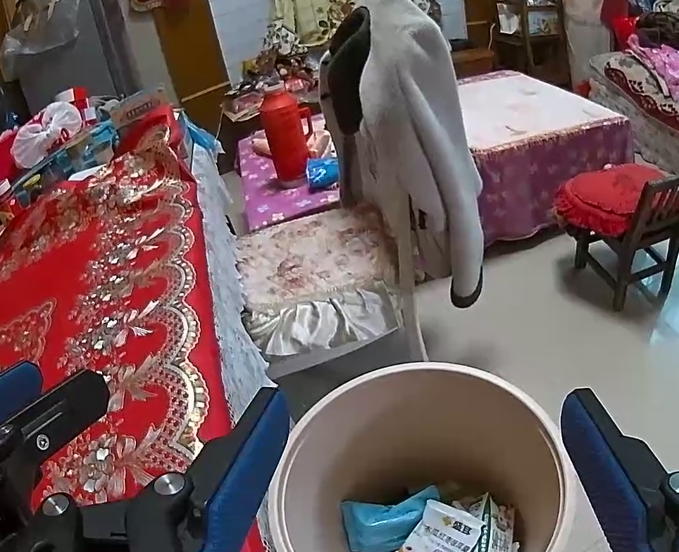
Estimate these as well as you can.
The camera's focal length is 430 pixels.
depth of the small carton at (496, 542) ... 400mm
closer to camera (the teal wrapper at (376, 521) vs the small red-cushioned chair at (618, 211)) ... the teal wrapper
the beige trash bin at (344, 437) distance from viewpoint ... 441mm
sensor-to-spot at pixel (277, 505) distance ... 342mm
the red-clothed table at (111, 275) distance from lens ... 631mm
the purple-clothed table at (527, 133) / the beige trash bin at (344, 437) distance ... 1336mm
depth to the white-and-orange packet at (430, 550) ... 420mm
